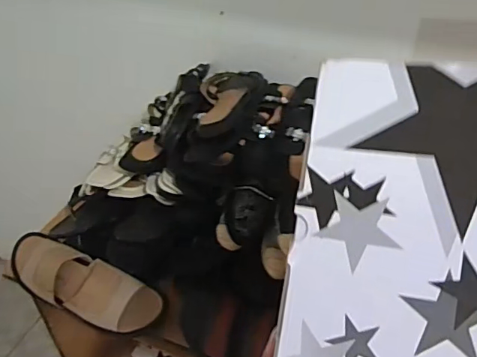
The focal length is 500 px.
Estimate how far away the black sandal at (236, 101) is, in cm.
83.1
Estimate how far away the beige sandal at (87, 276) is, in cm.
89.9
